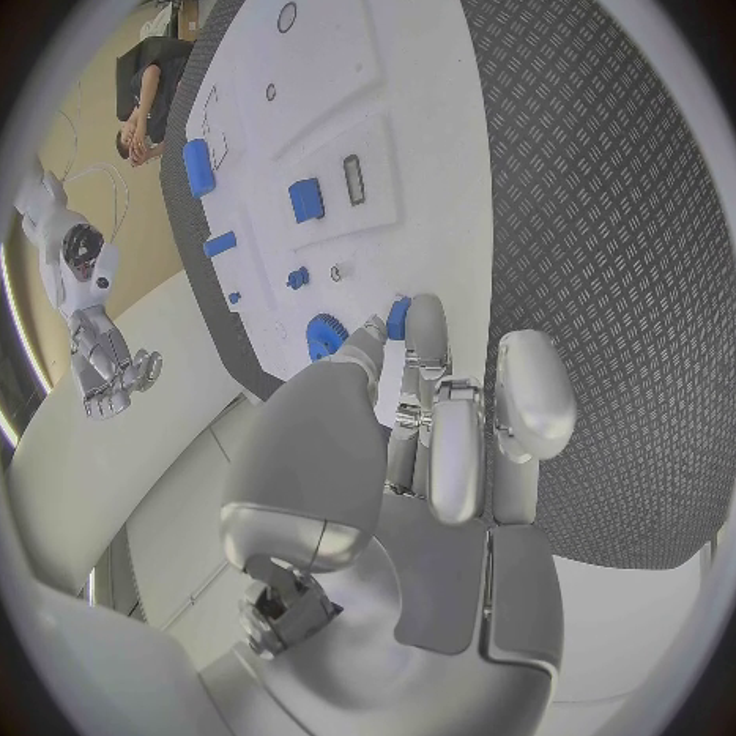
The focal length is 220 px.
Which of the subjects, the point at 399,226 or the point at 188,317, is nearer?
the point at 399,226

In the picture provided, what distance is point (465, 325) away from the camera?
0.414 ft

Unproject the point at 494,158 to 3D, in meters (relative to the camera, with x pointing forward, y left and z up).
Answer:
(0.079, -0.064, 0.087)

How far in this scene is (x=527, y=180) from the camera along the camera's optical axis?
0.07m

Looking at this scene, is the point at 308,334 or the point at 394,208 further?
the point at 308,334

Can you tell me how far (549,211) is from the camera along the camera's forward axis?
0.240 feet

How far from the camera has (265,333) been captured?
0.926 feet

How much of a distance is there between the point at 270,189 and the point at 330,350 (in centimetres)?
13.0

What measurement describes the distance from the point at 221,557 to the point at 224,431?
76.4 centimetres

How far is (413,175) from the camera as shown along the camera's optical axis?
9.9 centimetres

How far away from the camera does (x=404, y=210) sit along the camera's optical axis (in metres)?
0.11

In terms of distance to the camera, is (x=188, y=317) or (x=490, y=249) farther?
(x=188, y=317)

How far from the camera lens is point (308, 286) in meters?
0.19

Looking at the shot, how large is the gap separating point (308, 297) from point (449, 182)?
146 millimetres

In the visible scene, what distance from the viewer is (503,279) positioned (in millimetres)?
104

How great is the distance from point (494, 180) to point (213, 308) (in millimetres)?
540

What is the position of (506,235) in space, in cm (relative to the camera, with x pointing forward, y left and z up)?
(9.3, -7.4, 5.8)
